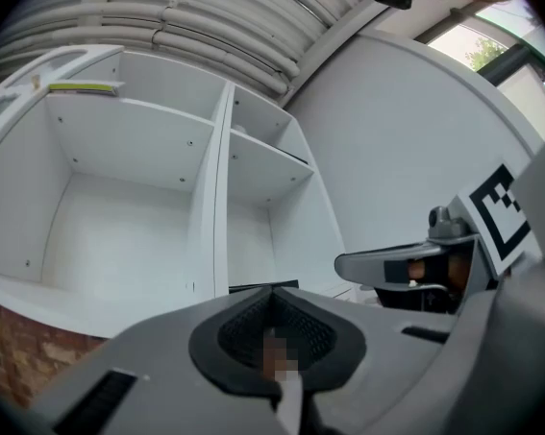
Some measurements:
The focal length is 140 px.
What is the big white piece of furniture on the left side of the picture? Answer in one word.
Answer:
Shelf
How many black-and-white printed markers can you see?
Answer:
One
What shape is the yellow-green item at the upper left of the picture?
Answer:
Long, thin and flat
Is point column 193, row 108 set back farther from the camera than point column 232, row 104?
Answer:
yep
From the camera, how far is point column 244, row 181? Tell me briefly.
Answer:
About 39 cm.
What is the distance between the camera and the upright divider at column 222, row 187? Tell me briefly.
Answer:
Roughly 19 cm.
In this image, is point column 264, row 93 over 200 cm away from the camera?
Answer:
nope
